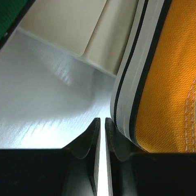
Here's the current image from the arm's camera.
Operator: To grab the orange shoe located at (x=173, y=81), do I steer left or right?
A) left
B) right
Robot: B) right
